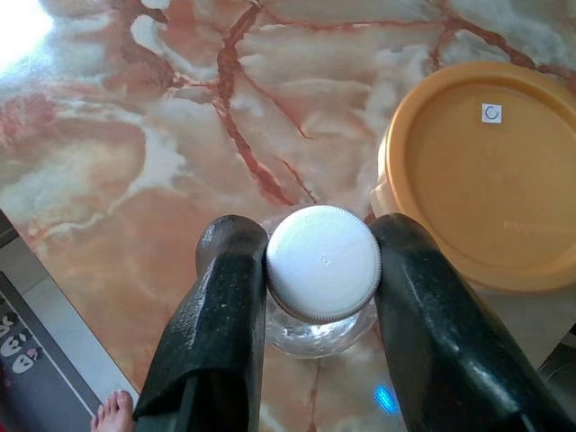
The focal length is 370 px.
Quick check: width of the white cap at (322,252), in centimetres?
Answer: Approx. 2.7 centimetres
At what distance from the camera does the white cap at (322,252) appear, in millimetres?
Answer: Approx. 86 millimetres
